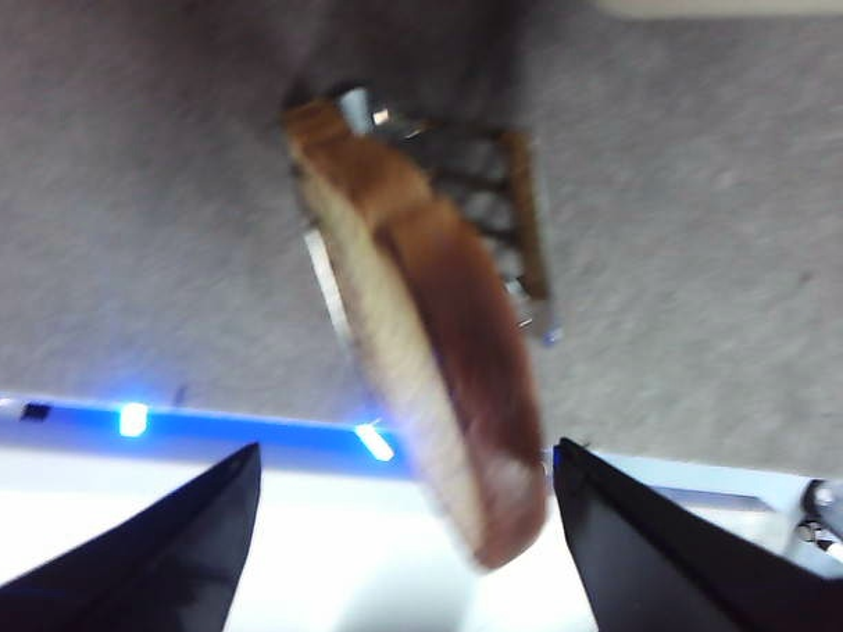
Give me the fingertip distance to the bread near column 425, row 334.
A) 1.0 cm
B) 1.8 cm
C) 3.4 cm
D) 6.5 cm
C)
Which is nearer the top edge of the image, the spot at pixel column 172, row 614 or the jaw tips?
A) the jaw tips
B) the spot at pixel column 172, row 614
A)
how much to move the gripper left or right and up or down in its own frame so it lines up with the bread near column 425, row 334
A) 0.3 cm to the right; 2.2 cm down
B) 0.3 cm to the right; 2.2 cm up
B)
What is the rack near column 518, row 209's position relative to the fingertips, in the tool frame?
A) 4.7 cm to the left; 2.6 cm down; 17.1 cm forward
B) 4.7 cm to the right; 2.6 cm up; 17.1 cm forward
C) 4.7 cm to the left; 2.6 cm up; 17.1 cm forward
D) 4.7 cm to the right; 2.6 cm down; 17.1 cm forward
B)
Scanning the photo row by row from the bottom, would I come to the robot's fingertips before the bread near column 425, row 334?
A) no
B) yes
B)
